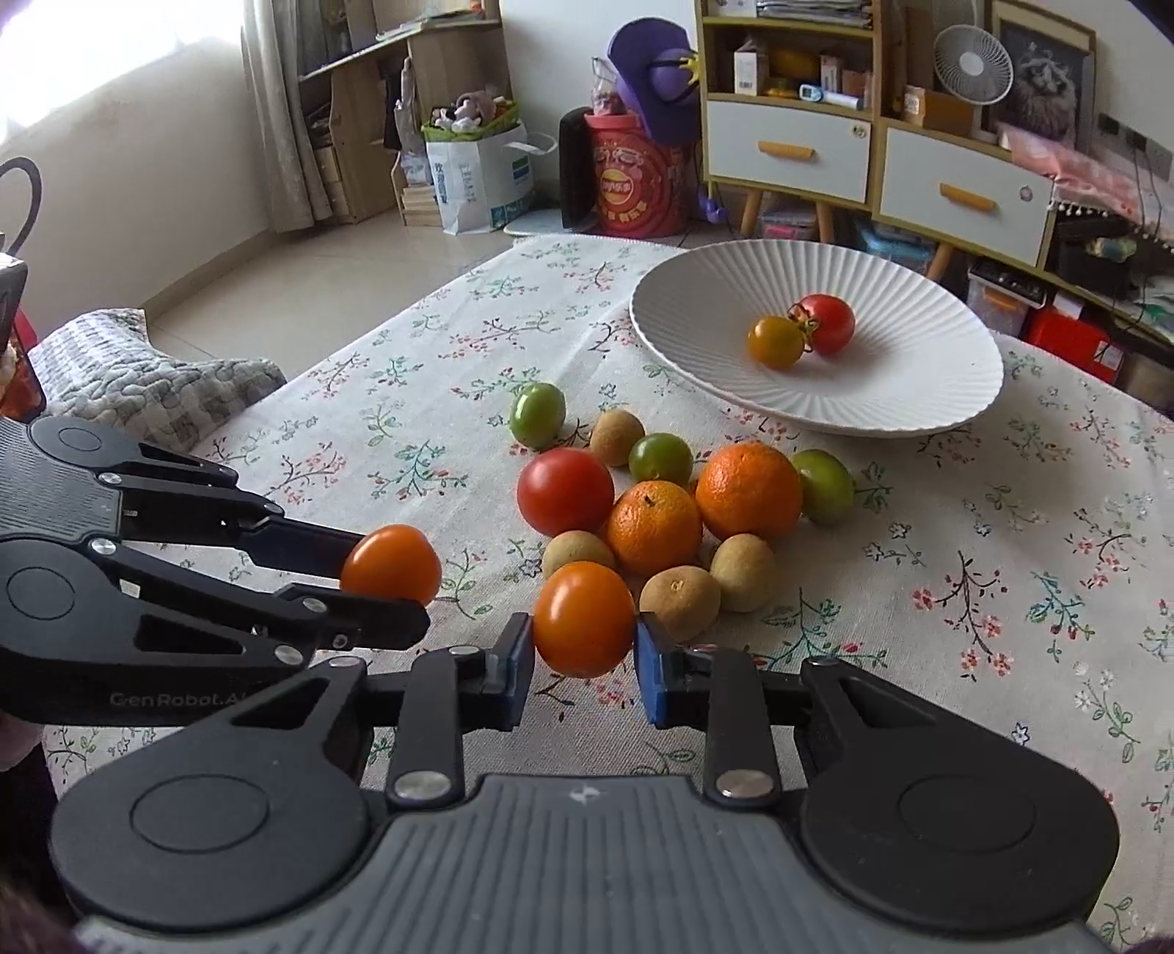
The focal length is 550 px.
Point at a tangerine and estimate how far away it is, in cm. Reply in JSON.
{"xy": [748, 488], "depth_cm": 18.7}
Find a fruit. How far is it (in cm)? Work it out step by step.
Pixel: (585, 614)
Edges: (584, 562), (584, 678)
Size in the image = 678 − 562 = 116 px
Real size ≈ 3.0 cm
Distance = focal length × real size ÷ size in the image = 550 × 3.0 ÷ 116 = 14.2 cm
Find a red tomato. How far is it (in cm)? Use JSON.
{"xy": [825, 316], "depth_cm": 27.1}
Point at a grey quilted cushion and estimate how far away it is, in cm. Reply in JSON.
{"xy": [156, 412], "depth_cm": 28.9}
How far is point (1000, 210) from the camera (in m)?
0.698
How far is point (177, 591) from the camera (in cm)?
10.2
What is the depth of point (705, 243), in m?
1.216
